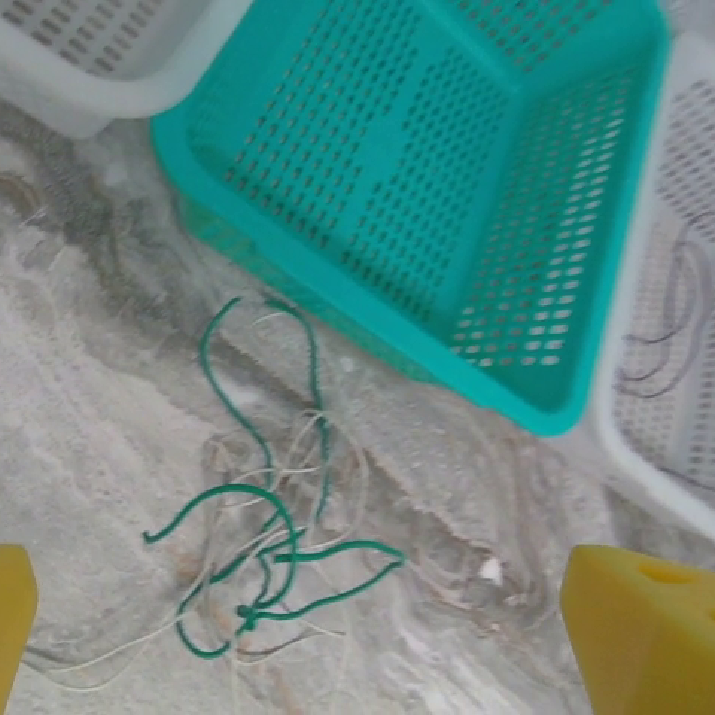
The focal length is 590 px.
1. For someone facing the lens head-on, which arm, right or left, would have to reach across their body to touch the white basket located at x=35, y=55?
left
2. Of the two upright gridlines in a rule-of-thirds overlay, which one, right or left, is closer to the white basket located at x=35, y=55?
left
